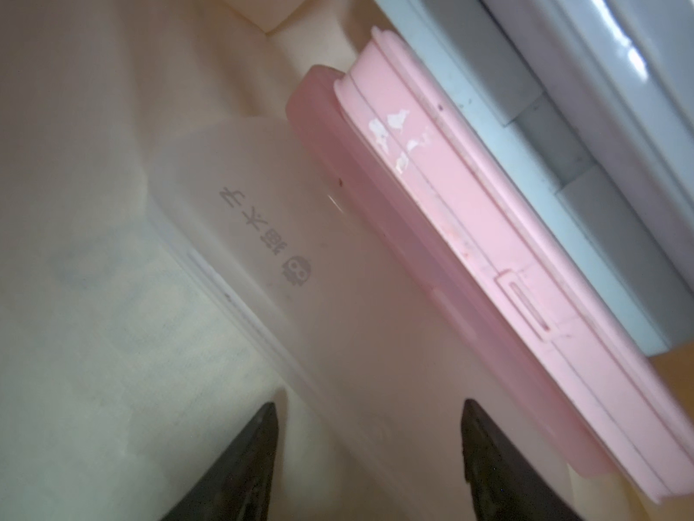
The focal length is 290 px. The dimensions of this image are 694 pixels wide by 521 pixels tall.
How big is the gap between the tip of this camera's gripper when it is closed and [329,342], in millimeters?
27

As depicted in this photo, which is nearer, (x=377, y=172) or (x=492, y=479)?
(x=492, y=479)

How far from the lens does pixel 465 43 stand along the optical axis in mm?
104

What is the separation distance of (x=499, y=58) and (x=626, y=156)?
53 millimetres

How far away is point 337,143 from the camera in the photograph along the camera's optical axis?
110mm

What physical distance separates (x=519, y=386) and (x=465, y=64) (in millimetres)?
127

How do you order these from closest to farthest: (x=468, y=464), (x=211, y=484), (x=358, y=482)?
(x=211, y=484), (x=468, y=464), (x=358, y=482)

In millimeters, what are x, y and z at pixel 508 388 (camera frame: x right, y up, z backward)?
(74, -54, -129)

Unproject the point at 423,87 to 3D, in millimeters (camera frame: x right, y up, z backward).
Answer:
(25, 51, -91)

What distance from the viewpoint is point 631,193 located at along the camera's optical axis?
92mm

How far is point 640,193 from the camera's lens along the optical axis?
8.6 centimetres

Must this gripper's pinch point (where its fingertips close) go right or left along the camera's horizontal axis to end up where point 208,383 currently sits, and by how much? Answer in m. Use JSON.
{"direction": "left", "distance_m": 0.052}

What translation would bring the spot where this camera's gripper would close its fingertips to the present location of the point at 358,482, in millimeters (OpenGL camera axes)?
(-2, -30, -17)

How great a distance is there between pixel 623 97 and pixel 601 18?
0.018 m

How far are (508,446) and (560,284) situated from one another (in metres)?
0.053

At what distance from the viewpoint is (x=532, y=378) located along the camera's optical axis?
0.394 ft

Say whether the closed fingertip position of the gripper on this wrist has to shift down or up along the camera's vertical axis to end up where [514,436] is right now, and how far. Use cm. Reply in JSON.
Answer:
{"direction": "down", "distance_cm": 2.3}

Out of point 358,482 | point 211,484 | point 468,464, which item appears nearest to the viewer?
point 211,484

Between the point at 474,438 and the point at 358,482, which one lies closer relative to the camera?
the point at 474,438

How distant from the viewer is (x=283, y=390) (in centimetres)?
11.0

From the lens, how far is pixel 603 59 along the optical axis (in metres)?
0.066

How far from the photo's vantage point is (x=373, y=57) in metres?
0.094

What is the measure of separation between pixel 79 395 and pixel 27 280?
32 mm

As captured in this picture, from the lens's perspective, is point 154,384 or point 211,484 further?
point 154,384

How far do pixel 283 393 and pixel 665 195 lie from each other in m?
0.131

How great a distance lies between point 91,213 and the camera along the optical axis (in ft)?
0.312

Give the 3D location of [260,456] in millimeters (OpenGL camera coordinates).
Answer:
(-24, -50, -83)
